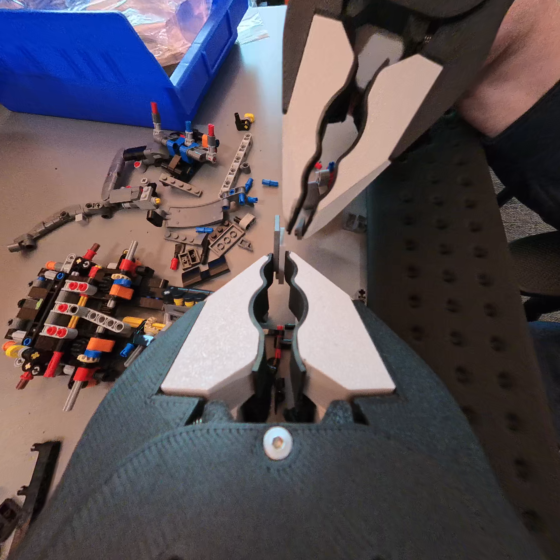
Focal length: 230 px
Q1. The point at (500, 484) or the point at (93, 362), farther from camera?
Options: the point at (500, 484) | the point at (93, 362)
A1. the point at (93, 362)

Q2. Depth order question: does the point at (518, 335) come after the point at (121, 292) going away from the camera?
Options: Yes | No
A2. No

Q3. Check which of the point at (503, 125) and the point at (369, 363) is farther from the camera.
Options: the point at (369, 363) | the point at (503, 125)
A3. the point at (503, 125)

Q4. The point at (281, 137) is how far from the camera?
Options: 10 in | 21 in
A4. 10 in

Q5. Report the point-to-point distance between the point at (518, 335) and the point at (121, 292).
Options: 11 in | 5 in
A5. 11 in

Q6. So how far is the point at (500, 484) from the point at (369, 363)?
Options: 8 in | 5 in
A6. 5 in

